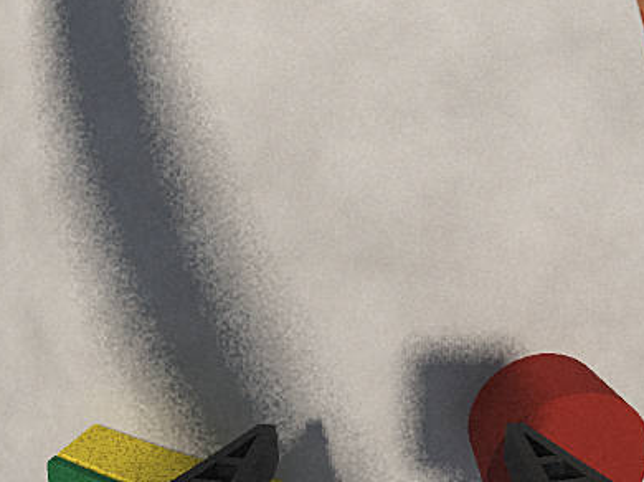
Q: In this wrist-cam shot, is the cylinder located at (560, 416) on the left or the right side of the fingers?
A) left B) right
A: B)
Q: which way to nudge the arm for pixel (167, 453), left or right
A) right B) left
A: B)
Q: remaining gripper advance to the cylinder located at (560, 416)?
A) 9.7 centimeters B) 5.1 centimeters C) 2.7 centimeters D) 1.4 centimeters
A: D)
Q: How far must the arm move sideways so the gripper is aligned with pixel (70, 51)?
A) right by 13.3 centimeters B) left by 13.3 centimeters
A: B)
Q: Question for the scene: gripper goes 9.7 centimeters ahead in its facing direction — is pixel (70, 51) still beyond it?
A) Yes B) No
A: B)
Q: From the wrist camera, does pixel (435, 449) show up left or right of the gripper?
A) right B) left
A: A)
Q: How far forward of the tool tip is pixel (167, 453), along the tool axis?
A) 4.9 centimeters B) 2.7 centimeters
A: A)
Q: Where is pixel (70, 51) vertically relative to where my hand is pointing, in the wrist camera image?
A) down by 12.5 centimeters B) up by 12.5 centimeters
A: B)
